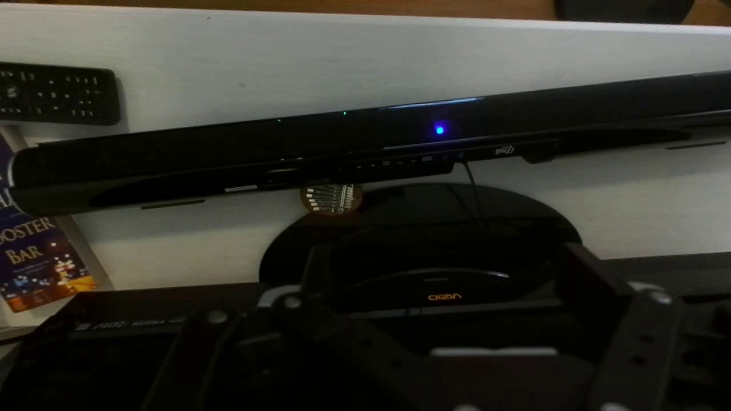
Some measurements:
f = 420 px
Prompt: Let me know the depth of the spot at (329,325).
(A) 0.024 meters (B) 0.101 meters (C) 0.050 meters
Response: (B)

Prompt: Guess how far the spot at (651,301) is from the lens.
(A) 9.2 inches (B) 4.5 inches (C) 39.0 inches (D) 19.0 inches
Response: (B)

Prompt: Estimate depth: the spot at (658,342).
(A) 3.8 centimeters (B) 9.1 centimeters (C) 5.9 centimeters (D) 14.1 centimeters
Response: (B)

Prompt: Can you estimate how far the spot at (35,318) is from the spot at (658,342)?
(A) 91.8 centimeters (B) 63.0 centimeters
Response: (B)

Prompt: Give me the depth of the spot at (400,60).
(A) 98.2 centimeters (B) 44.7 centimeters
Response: (B)

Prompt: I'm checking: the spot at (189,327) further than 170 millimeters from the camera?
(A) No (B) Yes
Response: (A)

